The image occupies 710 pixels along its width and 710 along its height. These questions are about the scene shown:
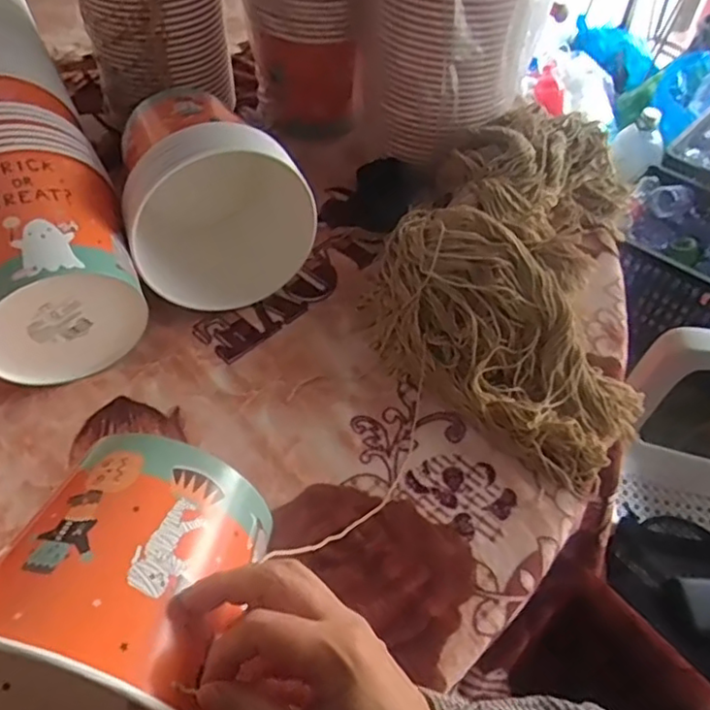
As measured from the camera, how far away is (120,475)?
0.353m

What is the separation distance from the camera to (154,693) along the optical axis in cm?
28.4

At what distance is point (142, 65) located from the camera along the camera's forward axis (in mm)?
727

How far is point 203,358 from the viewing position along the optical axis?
1.900ft

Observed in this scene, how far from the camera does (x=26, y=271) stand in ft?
1.500

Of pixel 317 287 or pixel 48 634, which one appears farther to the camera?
pixel 317 287

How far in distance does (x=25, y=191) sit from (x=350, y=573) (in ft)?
1.251

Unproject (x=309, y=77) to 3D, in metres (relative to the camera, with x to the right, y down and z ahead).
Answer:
(-0.052, -0.319, 0.731)

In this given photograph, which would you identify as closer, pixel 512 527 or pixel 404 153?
pixel 512 527

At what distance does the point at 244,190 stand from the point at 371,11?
0.222m

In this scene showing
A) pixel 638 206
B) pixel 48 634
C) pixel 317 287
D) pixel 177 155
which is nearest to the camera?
pixel 48 634

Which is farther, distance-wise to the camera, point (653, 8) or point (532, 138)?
point (653, 8)

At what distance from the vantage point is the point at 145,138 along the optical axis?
0.637 m

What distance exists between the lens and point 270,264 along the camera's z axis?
0.711 m

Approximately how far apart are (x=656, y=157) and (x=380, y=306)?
4.699ft

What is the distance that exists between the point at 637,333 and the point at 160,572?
1540 millimetres

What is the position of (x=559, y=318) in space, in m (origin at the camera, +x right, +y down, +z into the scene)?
(0.176, -0.031, 0.554)

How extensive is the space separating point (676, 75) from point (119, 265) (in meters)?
2.027

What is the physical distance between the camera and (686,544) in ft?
2.876

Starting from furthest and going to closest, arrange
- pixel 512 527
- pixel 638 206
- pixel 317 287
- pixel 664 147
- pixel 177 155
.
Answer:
pixel 664 147, pixel 638 206, pixel 317 287, pixel 177 155, pixel 512 527

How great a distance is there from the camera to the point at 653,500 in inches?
36.22

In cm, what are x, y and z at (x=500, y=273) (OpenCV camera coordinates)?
(12.6, -7.1, 55.7)

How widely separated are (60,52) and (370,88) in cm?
53.6
